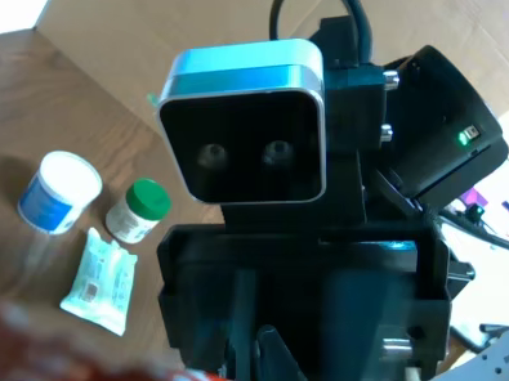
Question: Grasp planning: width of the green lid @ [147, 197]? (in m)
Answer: Approx. 0.06 m

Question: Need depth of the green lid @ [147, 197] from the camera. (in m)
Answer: Approx. 0.61 m

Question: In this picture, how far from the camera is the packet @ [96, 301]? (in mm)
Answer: Approx. 510 mm

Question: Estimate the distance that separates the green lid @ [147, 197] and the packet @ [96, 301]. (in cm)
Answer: Approx. 17 cm

